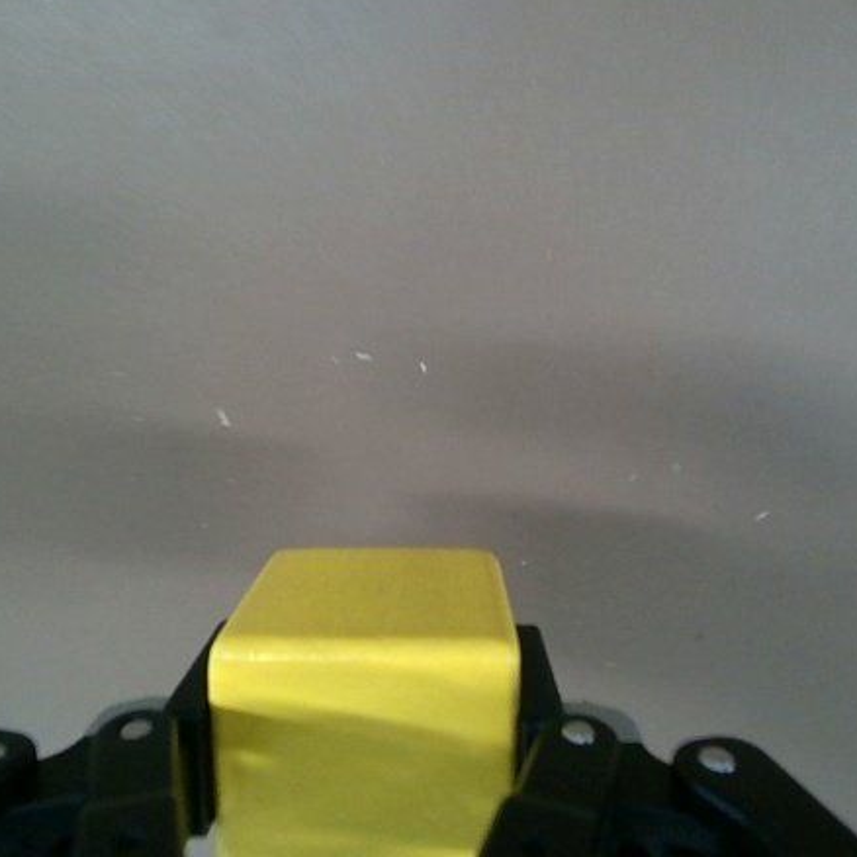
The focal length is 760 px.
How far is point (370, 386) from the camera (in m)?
0.264
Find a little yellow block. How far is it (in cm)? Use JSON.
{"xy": [364, 672], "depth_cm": 12.4}
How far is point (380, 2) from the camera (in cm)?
23.2
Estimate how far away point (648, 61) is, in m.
0.234
